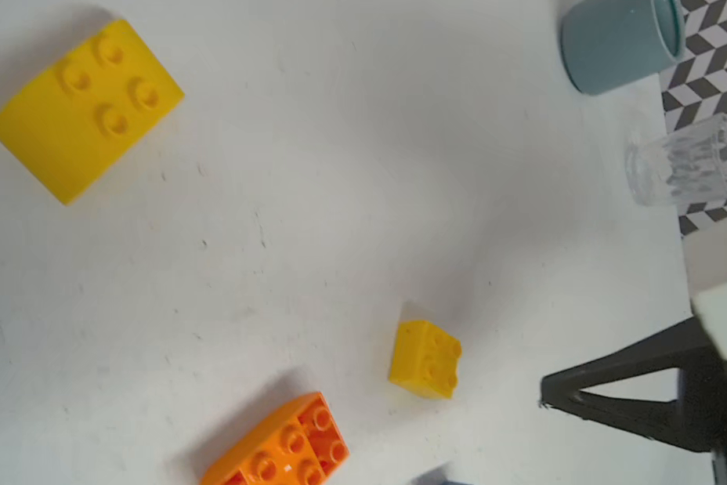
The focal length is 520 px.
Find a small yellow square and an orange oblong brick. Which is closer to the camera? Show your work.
Small yellow square: pixel (426, 353), depth ≈ 27.7 cm
Orange oblong brick: pixel (259, 484), depth ≈ 20.9 cm
Comparison: 20.9 < 27.7
Answer: orange oblong brick
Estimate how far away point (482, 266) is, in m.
0.348
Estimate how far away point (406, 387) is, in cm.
28.8
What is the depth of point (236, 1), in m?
0.245
